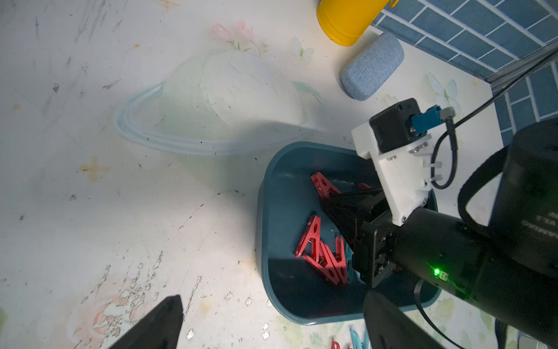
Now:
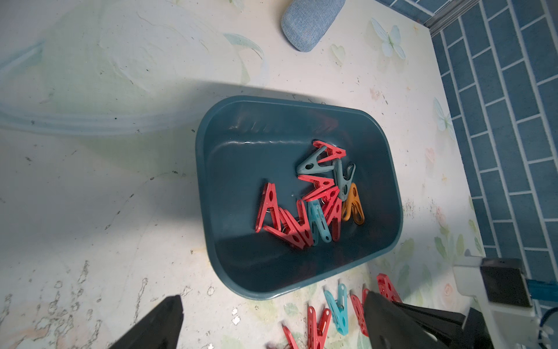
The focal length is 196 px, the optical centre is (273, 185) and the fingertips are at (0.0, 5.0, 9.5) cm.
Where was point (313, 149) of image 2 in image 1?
[357, 190]
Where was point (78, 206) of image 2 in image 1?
[164, 206]
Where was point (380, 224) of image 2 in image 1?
[418, 276]
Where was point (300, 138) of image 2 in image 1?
[346, 178]
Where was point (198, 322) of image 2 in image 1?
[234, 328]
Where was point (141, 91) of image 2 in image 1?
[223, 123]
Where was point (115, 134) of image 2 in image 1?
[199, 154]
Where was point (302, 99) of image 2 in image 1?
[351, 141]
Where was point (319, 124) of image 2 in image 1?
[366, 170]
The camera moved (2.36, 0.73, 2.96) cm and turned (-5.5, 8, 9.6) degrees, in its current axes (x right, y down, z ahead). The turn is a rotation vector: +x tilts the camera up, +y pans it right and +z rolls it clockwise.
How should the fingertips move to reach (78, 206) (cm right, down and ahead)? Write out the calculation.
Same point in image 1: (164, 206)
Lens distortion: small
With the camera's turn undone = (164, 206) rotated by (5.5, -8, -9.6) degrees = (131, 210)
Shift in x = 131 − 78 = 53 px
Pixels from centre = 131 − 273 = -142 px
Depth = (focal length × move right − pixels from centre × move ahead) ÷ shift = (196 × 2.36 − (-142) × 2.96) ÷ 53 = (462.56 − (-420.32)) ÷ 53 = 882.88 ÷ 53 = 16.7 cm
Right of the camera ≈ -16.6 cm
Down from the camera ≈ 1.6 cm
From the fingertips = (right, down, depth) − fingertips = (-16.6, 1.6, 16.7) − (0.0, 5.0, 9.5) = (-16.6, -3.4, 7.2) cm
Is that point where the fingertips would close? no
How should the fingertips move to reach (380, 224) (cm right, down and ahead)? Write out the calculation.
Same point in image 1: (418, 276)
Lens distortion: small
With the camera's turn undone = (418, 276) rotated by (5.5, -8, -9.6) degrees = (386, 227)
Shift in x = 386 − 380 = 6 px, too small to triangulate
Depth ≈ 27.0 cm
Right of the camera ≈ 14.8 cm
Down from the camera ≈ 5.1 cm
From the fingertips = (right, down, depth) − fingertips = (14.8, 5.1, 27.0) − (0.0, 5.0, 9.5) = (14.8, 0.1, 17.5) cm
Is that point where the fingertips would close? no
